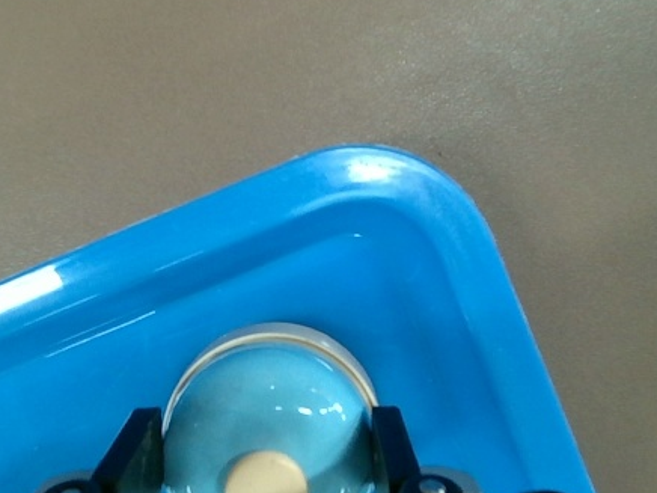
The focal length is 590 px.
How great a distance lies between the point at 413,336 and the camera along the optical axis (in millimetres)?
179

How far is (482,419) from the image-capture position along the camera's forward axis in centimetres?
17.2

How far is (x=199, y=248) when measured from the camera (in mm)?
147

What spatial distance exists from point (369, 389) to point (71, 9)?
0.15 metres

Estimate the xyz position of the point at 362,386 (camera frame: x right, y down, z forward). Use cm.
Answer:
(0.9, 3.9, 16.7)

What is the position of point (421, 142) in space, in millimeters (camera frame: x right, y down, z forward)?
(28, -32, 179)

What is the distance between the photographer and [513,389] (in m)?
0.15

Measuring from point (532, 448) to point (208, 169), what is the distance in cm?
11.9

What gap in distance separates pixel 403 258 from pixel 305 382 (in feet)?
0.15

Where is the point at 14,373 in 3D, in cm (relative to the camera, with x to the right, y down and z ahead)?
(-9.7, 3.9, 17.7)

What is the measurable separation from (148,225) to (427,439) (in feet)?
0.35

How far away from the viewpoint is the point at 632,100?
0.18 m

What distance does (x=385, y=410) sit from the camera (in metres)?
0.15

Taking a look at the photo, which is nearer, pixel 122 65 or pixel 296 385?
pixel 296 385

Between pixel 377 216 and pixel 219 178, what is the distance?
52 mm

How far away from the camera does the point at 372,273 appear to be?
178 mm

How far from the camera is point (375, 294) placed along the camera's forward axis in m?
0.18

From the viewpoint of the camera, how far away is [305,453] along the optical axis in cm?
14.3

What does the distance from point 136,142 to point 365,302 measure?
0.09m

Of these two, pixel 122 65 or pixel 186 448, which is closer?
pixel 186 448
